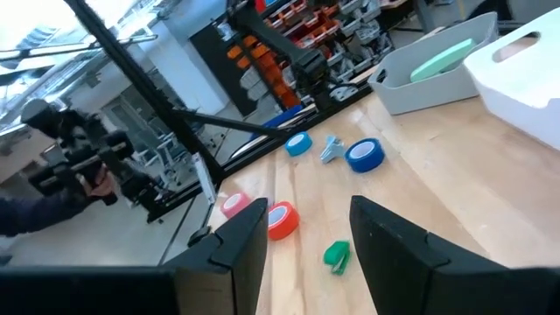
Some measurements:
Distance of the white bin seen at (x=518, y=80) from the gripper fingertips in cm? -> Around 44.4 cm.
